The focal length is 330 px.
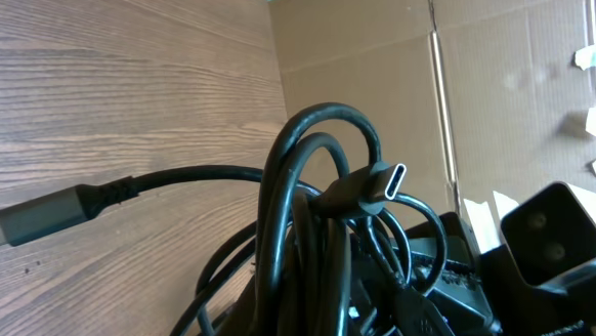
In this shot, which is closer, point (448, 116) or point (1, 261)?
point (1, 261)

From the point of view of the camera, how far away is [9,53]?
0.382 m

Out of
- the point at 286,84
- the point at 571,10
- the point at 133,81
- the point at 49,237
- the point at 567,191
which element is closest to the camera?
the point at 567,191

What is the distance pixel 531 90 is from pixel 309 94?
551 millimetres

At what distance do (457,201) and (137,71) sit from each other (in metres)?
0.790

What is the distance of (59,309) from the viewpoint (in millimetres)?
395

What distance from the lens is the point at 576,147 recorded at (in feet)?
2.446

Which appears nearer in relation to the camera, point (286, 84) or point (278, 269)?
point (278, 269)

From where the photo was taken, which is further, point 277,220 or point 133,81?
point 133,81

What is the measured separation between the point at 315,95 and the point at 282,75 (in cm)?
12.7

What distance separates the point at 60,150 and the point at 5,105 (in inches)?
2.90

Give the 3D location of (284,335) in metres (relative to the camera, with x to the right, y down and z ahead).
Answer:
(-0.003, 0.035, 0.068)

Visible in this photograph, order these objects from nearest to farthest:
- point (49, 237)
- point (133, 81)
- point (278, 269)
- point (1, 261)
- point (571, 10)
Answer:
1. point (278, 269)
2. point (1, 261)
3. point (49, 237)
4. point (133, 81)
5. point (571, 10)

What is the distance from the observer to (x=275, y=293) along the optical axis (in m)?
0.075

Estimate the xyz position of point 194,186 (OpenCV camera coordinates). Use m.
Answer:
(-0.196, 0.036, 0.626)

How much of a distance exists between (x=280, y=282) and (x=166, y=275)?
0.533 meters

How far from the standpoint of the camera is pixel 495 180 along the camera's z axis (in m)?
0.823

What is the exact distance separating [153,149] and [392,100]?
2.026 ft

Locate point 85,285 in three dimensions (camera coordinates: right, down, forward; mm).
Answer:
(-277, 153, 426)

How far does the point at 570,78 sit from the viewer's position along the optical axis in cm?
73.1

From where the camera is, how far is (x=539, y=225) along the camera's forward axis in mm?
165

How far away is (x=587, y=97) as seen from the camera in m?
0.725

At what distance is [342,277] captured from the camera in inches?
2.97
